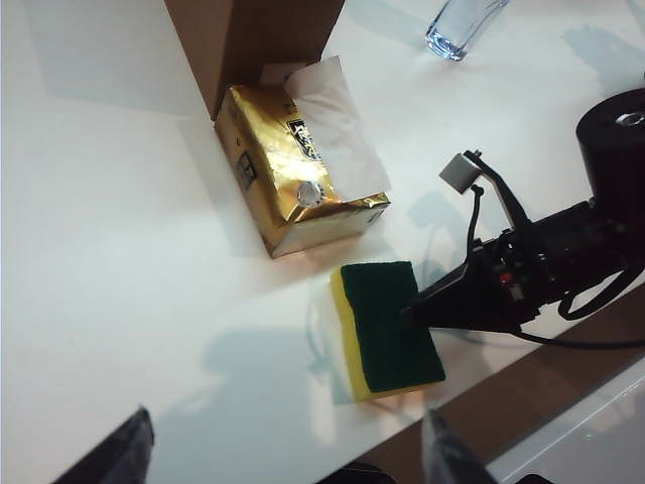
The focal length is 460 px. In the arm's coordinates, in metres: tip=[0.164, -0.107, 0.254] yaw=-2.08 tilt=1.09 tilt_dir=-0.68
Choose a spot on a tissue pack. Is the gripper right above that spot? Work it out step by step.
Tissue pack: at (299, 170)
Spot straight below the gripper: below the picture
Error right in the picture ≈ 0.038 m
Error up in the picture ≈ 0.216 m
Picture right, in the arm's axes = (cos(yaw), sin(yaw)) = (cos(-2.08), sin(-2.08)) = (-0.487, -0.873)
Picture up, in the arm's axes = (-sin(yaw), cos(yaw)) = (0.873, -0.487)
Move = error right · picture right + error up · picture up = 0.038 · (-0.487, -0.873) + 0.216 · (0.873, -0.487) = (0.170, -0.138) m
Target = tip + move = (0.164, -0.107) + (0.170, -0.138) = (0.334, -0.245) m
Length of the move = √(0.170² + (-0.138)²) = 0.219 m
Lined up (within 0.02 m)? 0.219 ≥ 0.02, so no
